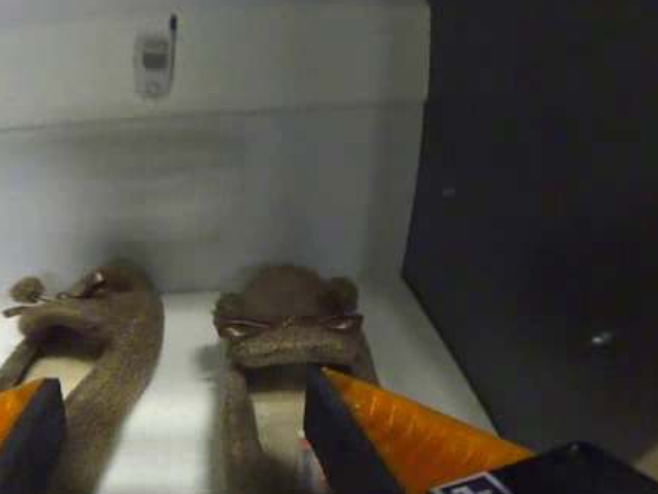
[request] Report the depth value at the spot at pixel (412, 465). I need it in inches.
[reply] It's roughly 4.2 inches from the lens.
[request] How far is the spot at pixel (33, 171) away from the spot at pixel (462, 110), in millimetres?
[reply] It comes to 272 millimetres.
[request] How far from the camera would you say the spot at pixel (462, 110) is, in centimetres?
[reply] The spot at pixel (462, 110) sits about 28.4 centimetres away.
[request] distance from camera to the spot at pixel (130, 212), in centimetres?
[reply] The camera is 31.8 centimetres from the spot at pixel (130, 212).
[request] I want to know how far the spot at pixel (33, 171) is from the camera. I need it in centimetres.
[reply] Its depth is about 28.3 centimetres.
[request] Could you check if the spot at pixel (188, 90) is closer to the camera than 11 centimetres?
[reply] No
